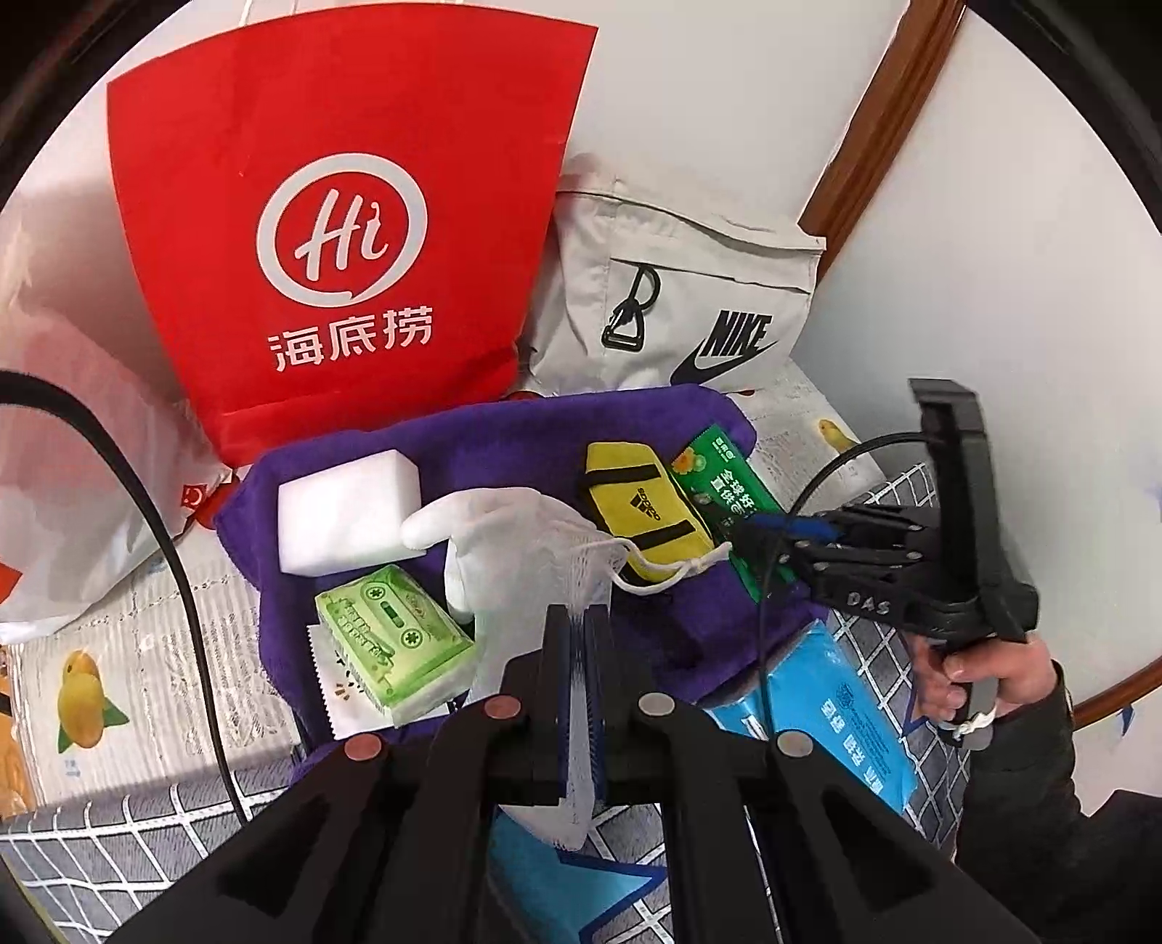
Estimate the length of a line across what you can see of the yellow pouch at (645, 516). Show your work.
True size ~ 9.4 cm
Opposite edges: (595, 442), (676, 561)
Size in pixels = sqrt((676 - 595)**2 + (561 - 442)**2) = 144 px
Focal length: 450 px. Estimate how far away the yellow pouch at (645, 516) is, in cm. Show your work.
Distance from the camera = focal length * true size / size in pixels = 450 * 9.4 / 144 = 29.4 cm
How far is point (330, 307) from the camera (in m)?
0.192
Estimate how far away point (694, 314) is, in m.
0.311
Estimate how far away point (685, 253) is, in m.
0.283
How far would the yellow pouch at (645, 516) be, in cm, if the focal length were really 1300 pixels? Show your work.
Distance from the camera = focal length * true size / size in pixels = 1300 * 9.4 / 144 = 84.9 cm
